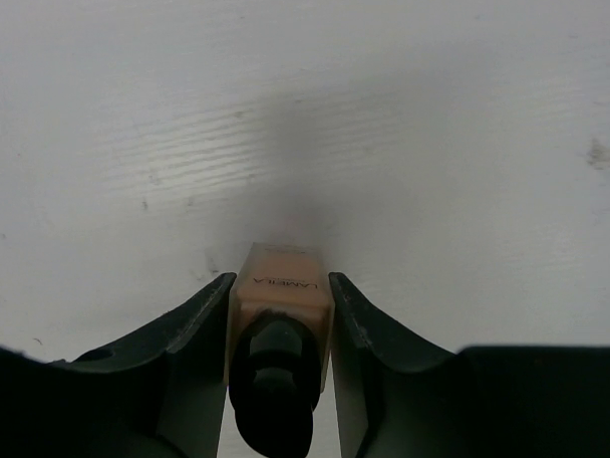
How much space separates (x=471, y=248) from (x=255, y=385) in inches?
5.60

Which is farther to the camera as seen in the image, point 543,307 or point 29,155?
point 543,307

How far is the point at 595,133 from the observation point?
18.4 centimetres

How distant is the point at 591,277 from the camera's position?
0.20m

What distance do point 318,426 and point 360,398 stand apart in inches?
6.08

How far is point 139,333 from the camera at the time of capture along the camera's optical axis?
86 millimetres

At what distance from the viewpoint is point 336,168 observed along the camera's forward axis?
7.10 inches

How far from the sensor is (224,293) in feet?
0.39

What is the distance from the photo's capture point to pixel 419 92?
0.579 ft

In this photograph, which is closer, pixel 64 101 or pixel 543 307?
pixel 64 101

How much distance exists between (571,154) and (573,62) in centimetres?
4.0

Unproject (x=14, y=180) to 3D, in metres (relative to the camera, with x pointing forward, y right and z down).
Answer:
(0.172, -0.131, -0.022)

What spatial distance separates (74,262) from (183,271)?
5.1 cm

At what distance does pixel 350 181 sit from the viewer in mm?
182

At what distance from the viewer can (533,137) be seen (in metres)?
0.18

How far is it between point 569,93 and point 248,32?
0.15m

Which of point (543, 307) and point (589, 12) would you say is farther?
point (543, 307)

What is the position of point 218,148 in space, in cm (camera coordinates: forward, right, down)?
(17.6, -3.9, -3.6)

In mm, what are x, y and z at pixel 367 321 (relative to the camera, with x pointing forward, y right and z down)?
(94, 15, 22)

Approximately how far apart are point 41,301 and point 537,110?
9.83 inches

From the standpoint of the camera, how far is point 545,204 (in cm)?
18.9
